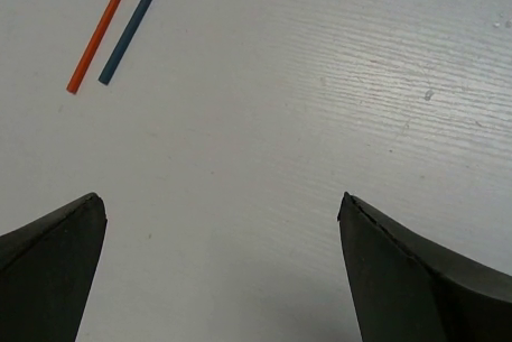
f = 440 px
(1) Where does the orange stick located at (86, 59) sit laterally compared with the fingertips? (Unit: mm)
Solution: 126 left
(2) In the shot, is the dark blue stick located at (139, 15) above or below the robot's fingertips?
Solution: Above.
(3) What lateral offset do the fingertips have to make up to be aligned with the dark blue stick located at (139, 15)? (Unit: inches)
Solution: 3.0 left
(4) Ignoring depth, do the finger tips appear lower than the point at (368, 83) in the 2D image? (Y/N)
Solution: Y.
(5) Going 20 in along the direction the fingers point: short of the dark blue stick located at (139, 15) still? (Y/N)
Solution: N.
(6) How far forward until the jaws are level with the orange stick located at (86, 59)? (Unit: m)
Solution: 0.216
